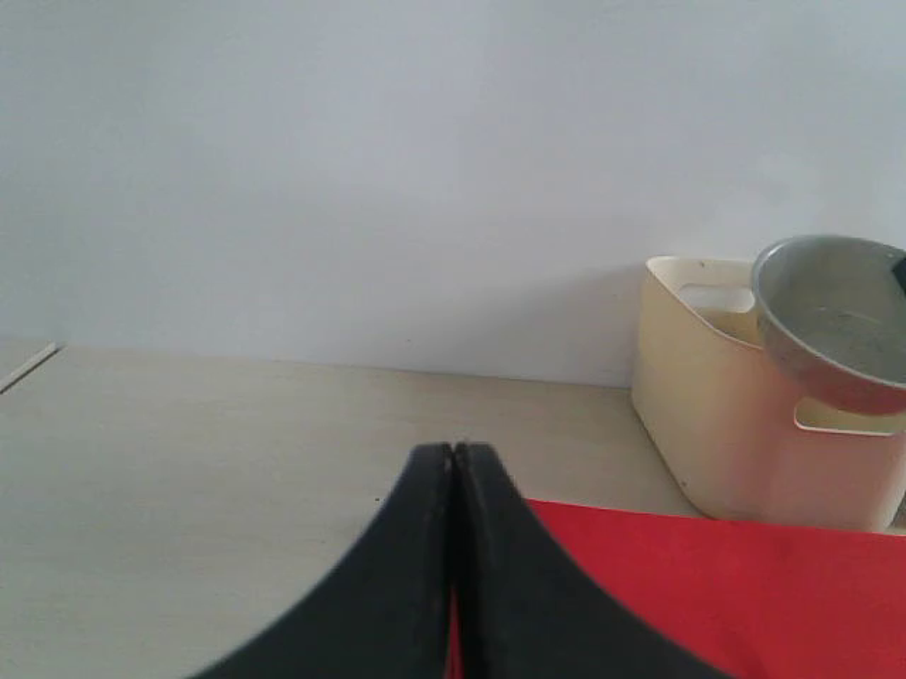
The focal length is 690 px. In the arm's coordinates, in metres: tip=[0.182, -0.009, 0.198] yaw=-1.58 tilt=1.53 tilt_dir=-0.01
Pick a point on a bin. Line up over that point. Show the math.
Bin: pixel (722, 410)
Going straight down, the gripper lands: below the picture
Error right in the picture ≈ 0.210 m
Error up in the picture ≈ 0.334 m
Picture right, in the arm's axes = (cos(yaw), sin(yaw)) = (cos(-1.58), sin(-1.58)) = (-0.009, -1.000)
Picture up, in the arm's axes = (-sin(yaw), cos(yaw)) = (1.000, -0.009)
Move = error right × picture right + error up × picture up = 0.210 × (-0.009, -1.000) + 0.334 × (1.000, -0.009) = (0.332, -0.213) m
New position = tip + move = (0.182, -0.009) + (0.332, -0.213) = (0.514, -0.222) m
Distance to move = √(0.332² + (-0.213)²) = 0.394 m
Lined up already (within 0.02 m)? 0.394 ≥ 0.02, so no
